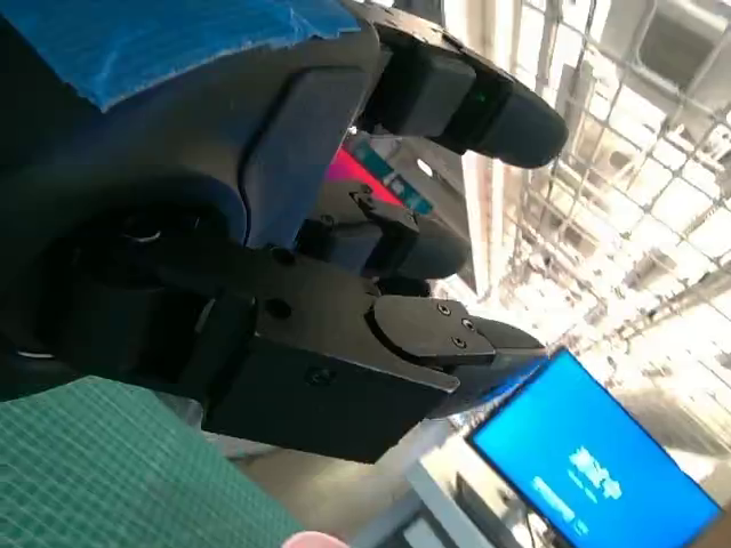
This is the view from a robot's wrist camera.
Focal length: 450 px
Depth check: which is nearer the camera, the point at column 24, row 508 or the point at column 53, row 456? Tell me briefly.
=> Should be the point at column 24, row 508.
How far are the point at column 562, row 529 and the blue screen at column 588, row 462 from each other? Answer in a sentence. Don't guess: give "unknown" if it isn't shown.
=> My estimate is 16.0 centimetres.
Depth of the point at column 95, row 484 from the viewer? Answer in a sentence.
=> The point at column 95, row 484 sits about 30.7 centimetres away.
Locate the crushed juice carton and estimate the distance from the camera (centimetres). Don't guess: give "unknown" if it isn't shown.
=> unknown
